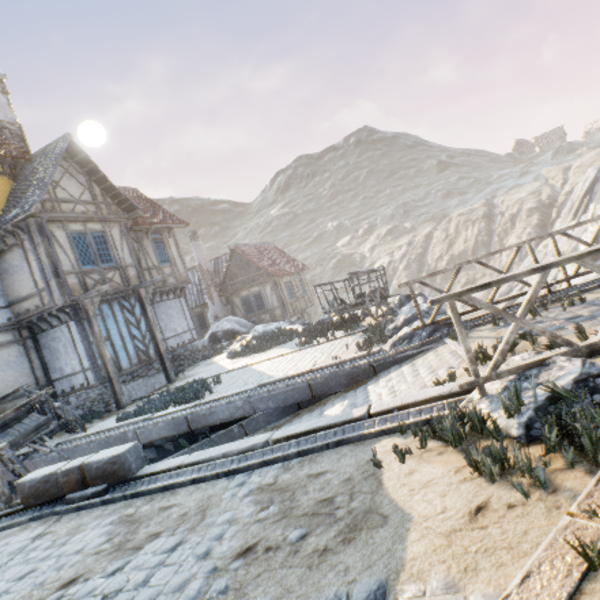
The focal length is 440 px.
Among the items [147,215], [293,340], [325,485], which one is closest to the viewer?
[325,485]

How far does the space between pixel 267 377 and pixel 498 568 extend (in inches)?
358

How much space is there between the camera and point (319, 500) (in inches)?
169

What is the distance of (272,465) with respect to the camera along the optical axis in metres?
5.56

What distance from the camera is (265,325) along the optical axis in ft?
84.9

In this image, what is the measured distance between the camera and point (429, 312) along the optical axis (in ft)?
34.7

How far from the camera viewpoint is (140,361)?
1724cm

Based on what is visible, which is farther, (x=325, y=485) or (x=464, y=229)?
(x=464, y=229)

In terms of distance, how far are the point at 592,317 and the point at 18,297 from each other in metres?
16.7

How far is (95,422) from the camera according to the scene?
47.5ft

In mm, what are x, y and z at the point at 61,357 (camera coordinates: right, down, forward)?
(-8385, 1988, 16003)

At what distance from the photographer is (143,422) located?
11149 mm

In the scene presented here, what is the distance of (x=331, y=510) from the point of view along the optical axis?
4.02 m

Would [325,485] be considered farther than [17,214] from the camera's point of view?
No

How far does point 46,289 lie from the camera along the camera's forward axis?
14863mm

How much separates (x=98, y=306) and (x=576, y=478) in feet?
52.8

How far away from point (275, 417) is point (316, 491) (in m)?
5.33

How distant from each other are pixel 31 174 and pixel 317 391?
44.9 ft

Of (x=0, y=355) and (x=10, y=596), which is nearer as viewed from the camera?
(x=10, y=596)

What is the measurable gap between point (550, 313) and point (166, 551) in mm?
6730

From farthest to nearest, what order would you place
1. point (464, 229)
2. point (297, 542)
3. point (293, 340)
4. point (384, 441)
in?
point (464, 229), point (293, 340), point (384, 441), point (297, 542)

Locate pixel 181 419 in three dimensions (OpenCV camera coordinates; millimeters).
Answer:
(-2717, 2754, 10403)

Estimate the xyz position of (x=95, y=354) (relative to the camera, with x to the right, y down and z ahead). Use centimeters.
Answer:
(-704, 186, 1563)
